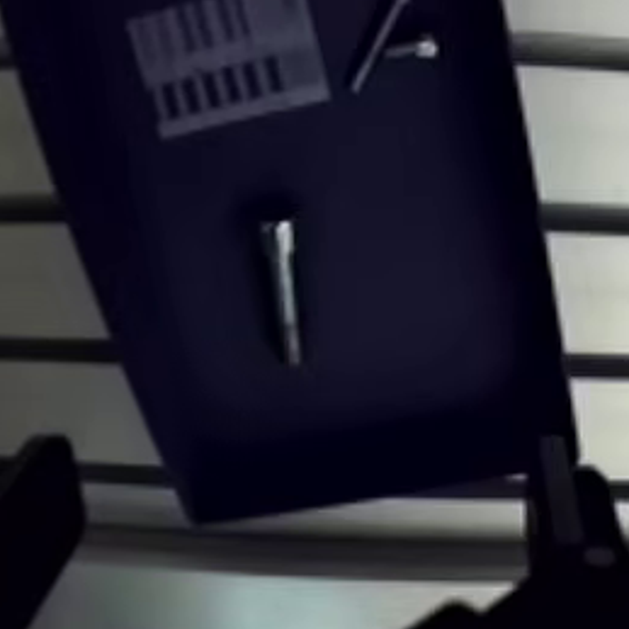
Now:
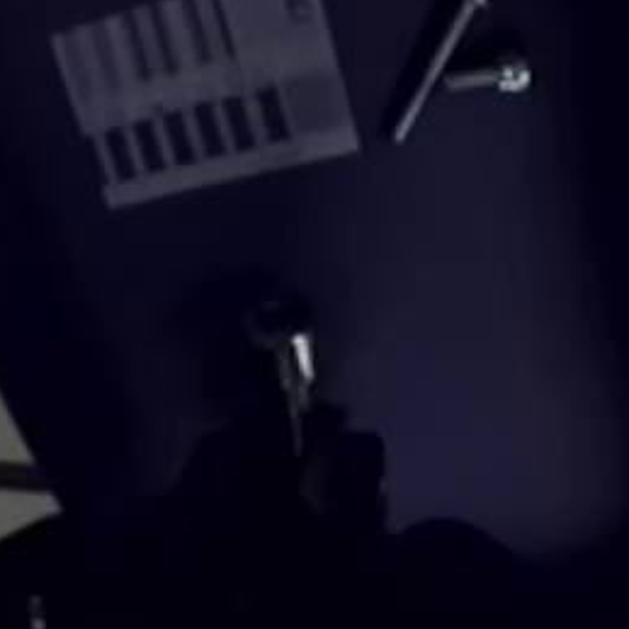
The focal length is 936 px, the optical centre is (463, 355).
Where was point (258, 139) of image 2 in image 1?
[264, 91]
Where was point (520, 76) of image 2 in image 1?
[431, 48]
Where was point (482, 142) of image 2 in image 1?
[410, 93]
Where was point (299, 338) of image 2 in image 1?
[283, 226]
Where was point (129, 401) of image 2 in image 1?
[166, 281]
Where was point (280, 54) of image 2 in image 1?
[279, 35]
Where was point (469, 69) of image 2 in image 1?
[399, 44]
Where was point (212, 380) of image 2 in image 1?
[226, 263]
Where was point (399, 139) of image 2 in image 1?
[355, 91]
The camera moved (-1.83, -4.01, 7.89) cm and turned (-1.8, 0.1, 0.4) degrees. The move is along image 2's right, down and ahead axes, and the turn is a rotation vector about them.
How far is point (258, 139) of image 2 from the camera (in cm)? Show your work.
Match in image 1: (264, 91)
Lens distortion: too large to triangulate
Depth by eye ~ 16.3 cm
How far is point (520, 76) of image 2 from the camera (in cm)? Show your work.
Match in image 1: (431, 48)
Lens distortion: too large to triangulate
Depth by eye ~ 15.0 cm
